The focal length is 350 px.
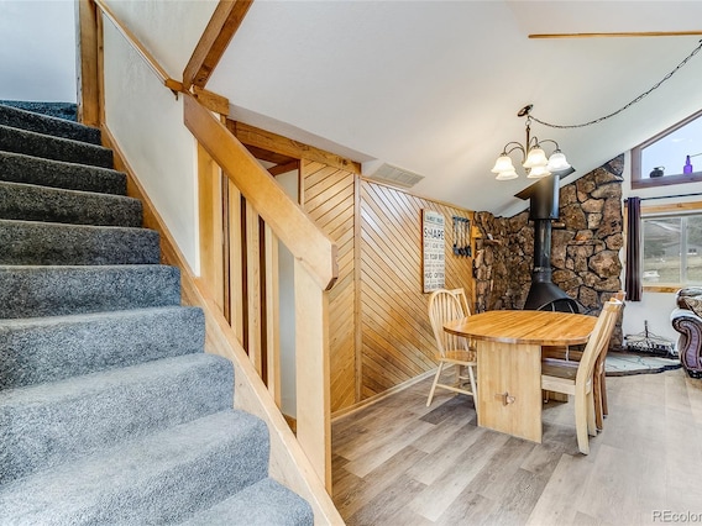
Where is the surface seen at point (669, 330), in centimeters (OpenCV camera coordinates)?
(426, 90, 490)

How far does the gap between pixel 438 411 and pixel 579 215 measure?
4199mm

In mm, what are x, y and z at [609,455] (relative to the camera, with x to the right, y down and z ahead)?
(1607, 1197, 2255)

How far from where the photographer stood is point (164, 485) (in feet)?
3.21

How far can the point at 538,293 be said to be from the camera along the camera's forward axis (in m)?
4.54

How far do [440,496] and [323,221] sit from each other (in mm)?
1907

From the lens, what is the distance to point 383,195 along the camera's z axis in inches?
134

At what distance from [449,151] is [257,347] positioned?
264cm

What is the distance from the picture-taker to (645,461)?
7.16 feet

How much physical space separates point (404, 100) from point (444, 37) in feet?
1.44

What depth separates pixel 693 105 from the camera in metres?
4.50

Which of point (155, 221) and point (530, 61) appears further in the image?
point (530, 61)

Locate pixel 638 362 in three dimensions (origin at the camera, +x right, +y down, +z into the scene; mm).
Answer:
(3526, 1225, 4473)

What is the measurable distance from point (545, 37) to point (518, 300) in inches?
172

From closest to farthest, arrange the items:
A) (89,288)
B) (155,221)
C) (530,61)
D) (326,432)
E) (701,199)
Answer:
1. (326,432)
2. (89,288)
3. (155,221)
4. (530,61)
5. (701,199)

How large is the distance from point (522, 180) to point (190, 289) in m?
4.42

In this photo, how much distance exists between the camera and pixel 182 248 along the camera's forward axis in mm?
1792

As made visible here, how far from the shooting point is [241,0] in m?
1.43

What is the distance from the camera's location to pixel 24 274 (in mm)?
1314

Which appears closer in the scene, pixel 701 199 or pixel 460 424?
pixel 460 424

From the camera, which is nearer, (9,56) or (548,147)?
(9,56)

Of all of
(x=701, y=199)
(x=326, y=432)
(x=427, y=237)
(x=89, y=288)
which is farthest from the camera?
(x=701, y=199)

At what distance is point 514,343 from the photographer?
7.84 ft
